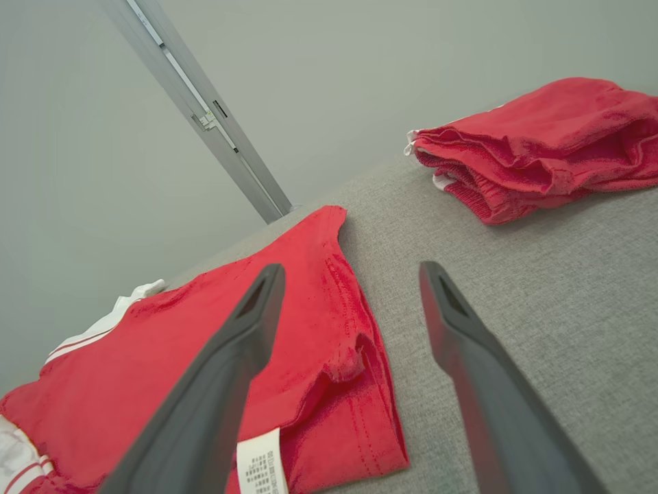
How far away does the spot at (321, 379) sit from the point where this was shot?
approx. 17.4 cm
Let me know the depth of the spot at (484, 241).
approx. 22.1 cm
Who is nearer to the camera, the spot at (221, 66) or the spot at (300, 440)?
the spot at (300, 440)
